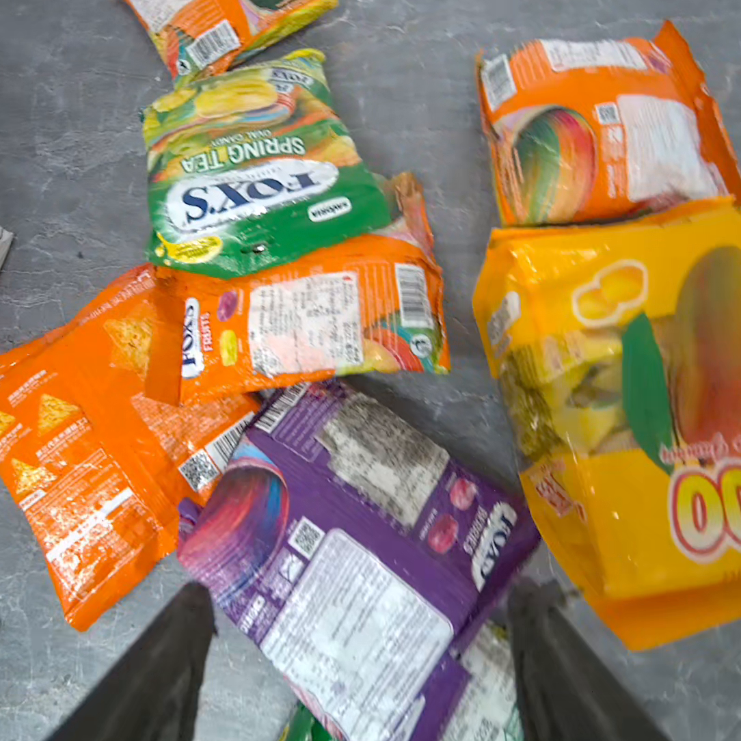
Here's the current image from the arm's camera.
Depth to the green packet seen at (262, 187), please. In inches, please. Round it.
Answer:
10 in
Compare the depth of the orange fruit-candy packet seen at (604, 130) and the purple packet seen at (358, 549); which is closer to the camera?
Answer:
the purple packet
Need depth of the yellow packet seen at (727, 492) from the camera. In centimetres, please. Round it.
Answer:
18 cm
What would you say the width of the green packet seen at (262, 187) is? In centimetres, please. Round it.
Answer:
12 cm
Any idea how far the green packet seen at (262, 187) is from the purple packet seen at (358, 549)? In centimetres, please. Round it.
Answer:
19 cm
